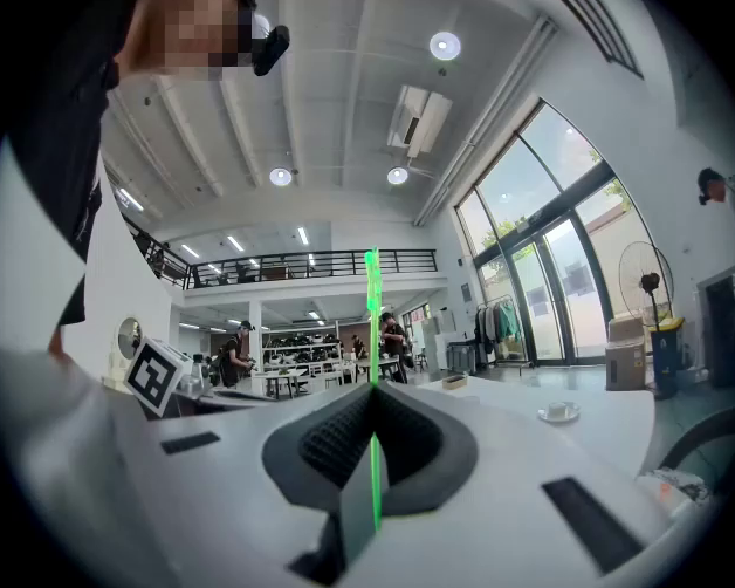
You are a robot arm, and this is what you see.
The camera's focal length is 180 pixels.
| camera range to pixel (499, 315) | 2.924 metres |
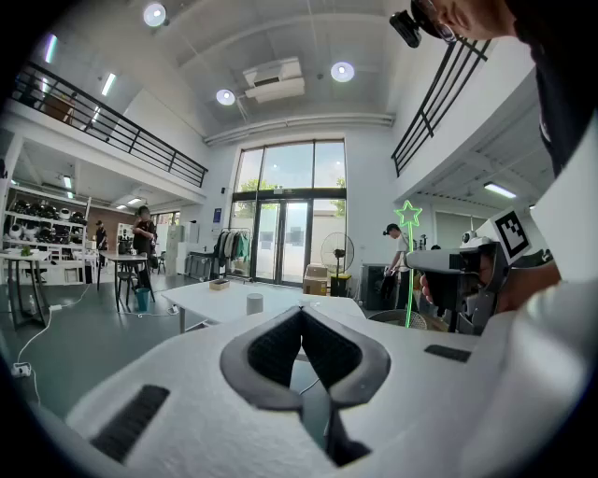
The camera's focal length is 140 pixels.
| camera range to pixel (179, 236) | 3.907 metres |
